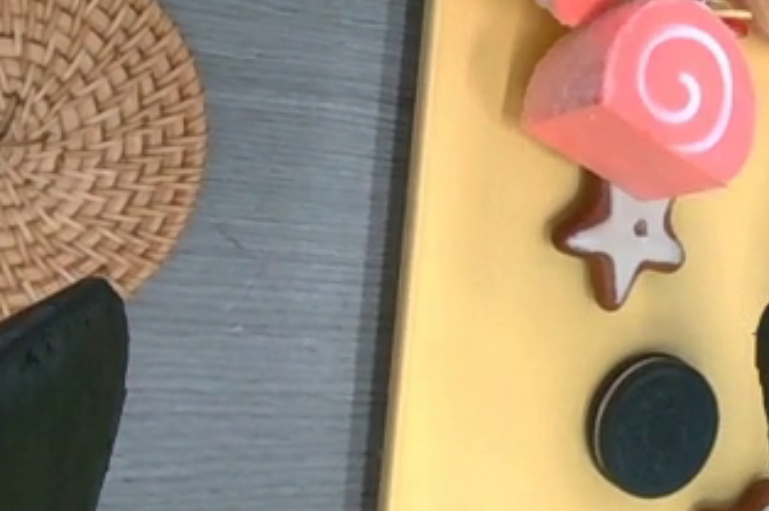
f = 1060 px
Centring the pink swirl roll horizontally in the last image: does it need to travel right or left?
Left
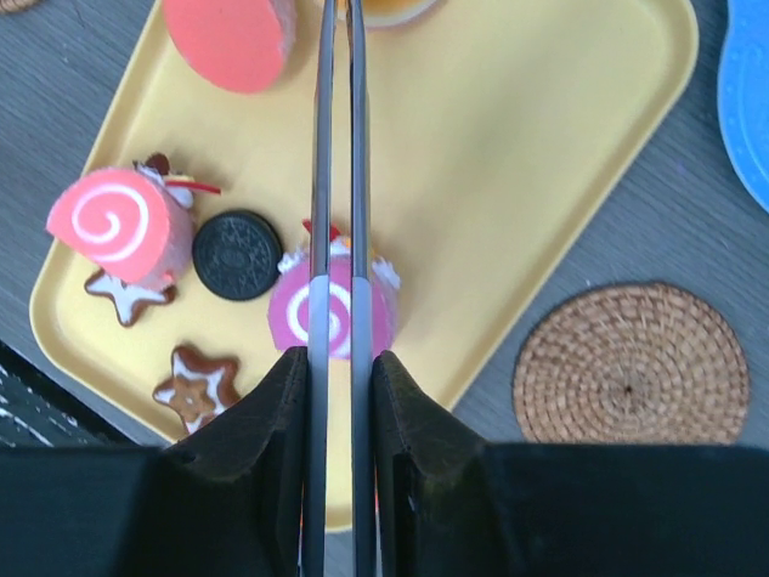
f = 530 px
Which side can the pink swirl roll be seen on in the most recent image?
Left
